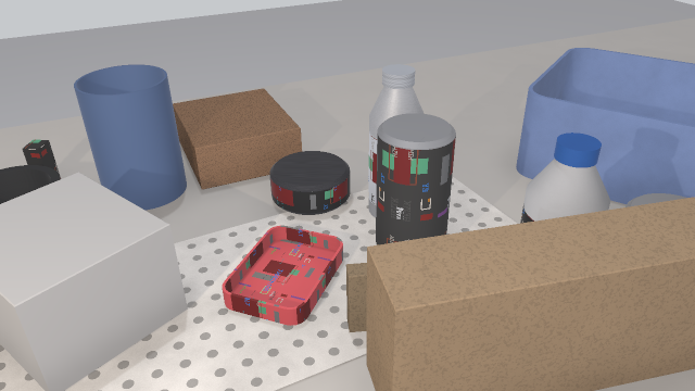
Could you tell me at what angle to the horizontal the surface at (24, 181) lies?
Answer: about 90°
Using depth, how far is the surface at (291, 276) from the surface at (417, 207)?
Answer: about 12.6 cm
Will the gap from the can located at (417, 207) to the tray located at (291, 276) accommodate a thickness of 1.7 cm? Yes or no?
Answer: yes
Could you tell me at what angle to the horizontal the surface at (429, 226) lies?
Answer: about 90°
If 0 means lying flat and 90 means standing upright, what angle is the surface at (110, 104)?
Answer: about 90°
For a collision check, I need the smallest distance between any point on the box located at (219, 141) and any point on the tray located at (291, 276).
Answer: about 13.0 cm
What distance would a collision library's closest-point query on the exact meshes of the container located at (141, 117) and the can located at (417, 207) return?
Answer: about 22.8 cm
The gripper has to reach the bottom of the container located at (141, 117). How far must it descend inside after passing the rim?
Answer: about 12.1 cm
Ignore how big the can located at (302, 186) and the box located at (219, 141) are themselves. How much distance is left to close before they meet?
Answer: about 2.4 cm
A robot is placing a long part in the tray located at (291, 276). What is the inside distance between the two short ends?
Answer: about 10.0 cm
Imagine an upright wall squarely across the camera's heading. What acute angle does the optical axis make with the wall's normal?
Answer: about 31°
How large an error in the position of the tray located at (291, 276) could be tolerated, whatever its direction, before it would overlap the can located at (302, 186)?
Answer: about 4.2 cm
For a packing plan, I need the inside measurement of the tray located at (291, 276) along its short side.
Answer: about 7.0 cm
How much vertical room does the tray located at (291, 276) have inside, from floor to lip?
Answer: about 1.5 cm
